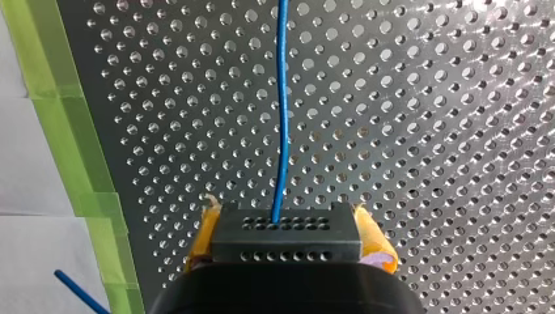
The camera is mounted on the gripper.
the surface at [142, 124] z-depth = 35 centimeters
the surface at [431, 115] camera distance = 32 centimeters
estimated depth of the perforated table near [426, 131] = 32 centimeters
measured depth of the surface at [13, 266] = 43 centimeters
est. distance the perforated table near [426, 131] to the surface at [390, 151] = 3 centimeters
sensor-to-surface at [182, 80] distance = 33 centimeters
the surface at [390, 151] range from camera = 33 centimeters
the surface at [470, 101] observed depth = 31 centimeters
